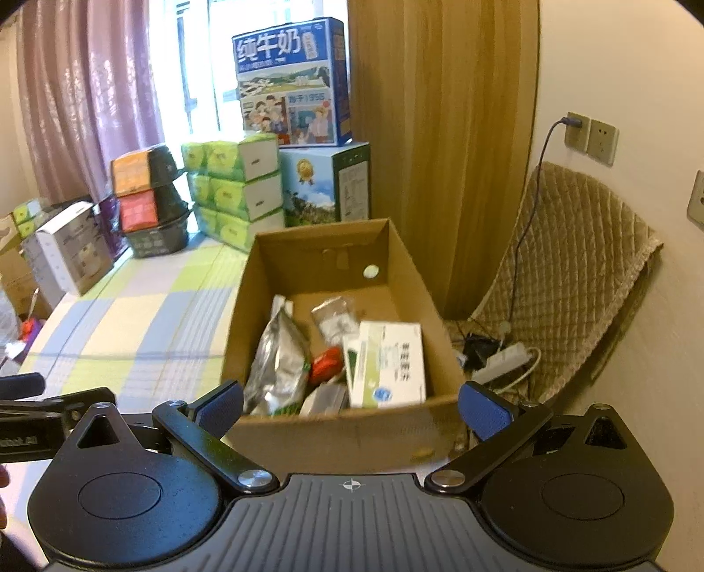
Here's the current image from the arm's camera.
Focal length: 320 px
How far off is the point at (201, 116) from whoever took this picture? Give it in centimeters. 144.1 centimeters.
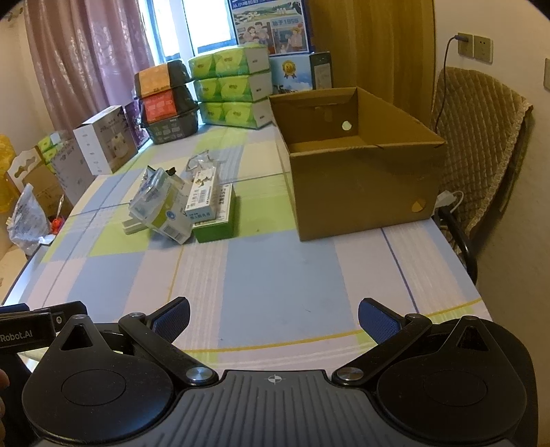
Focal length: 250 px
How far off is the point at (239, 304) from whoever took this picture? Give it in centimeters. 29.5 centimeters.
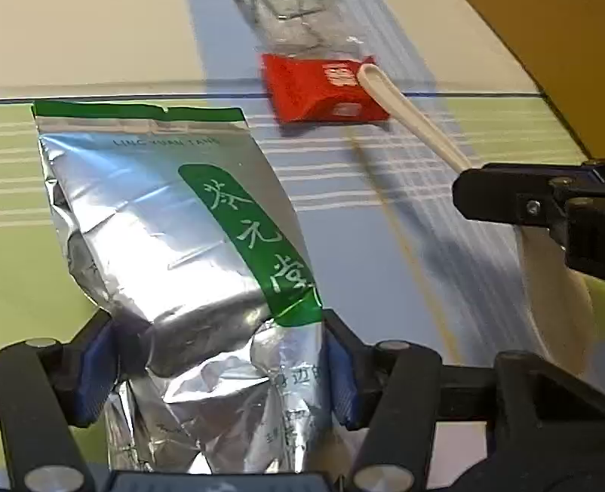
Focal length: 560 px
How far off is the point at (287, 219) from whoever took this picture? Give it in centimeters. 15.7 centimeters.
